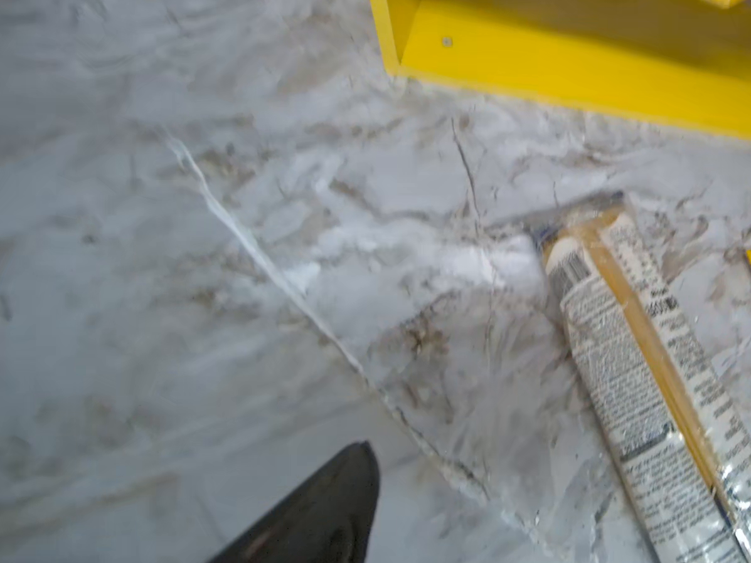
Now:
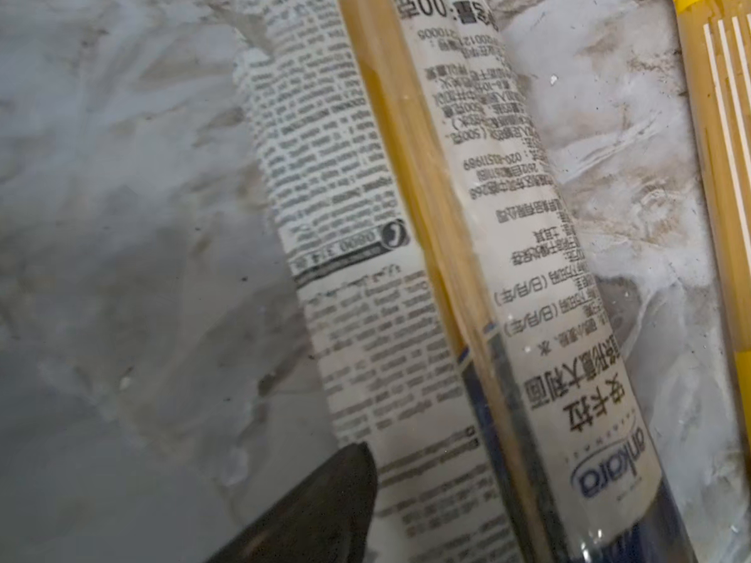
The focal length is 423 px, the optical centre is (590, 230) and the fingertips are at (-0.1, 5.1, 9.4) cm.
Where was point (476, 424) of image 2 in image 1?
[726, 526]
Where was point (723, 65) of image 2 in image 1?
out of view
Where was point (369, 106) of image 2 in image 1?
[646, 364]
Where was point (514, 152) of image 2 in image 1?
[709, 377]
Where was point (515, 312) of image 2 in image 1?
[732, 464]
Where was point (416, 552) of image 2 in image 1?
out of view
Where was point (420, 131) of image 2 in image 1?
[672, 375]
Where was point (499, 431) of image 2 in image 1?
[737, 529]
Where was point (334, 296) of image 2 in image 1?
[648, 464]
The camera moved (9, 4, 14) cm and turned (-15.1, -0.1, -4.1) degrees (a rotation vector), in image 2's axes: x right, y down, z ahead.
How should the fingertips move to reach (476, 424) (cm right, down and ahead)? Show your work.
Match in image 1: (726, 526)
Lens distortion: small
With the camera's turn undone = (726, 526) rotated by (15.1, 0.1, 4.1) degrees = (694, 391)
Parallax in x = 694 - 476 = 218 px
Pixels from centre = 694 - 590 = 104 px
Depth = (focal length × move right - pixels from centre × move ahead) / parallax = (423 × 9 - 104 × 14) / 218 = (3807 - 1456) / 218 = 2351 / 218 = 10.8 cm
Right of the camera ≈ -2.9 cm
Down from the camera ≈ 4.6 cm
Offset = (right, down, depth) - fingertips = (-2.9, 4.6, 10.8) - (-0.1, 5.1, 9.4) = (-2.8, -0.5, 1.4) cm
Between the fingers? maybe
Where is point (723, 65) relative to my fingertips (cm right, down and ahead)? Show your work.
Match in image 1: out of view, so can't triangulate
Depth by eye ≈ 16.5 cm
Right of the camera ≈ 5.2 cm
Down from the camera ≈ -6.0 cm
Offset = (right, down, depth) - fingertips = (5.2, -6.0, 16.5) - (-0.1, 5.1, 9.4) = (5.3, -11.1, 7.1) cm
Between the fingers? no
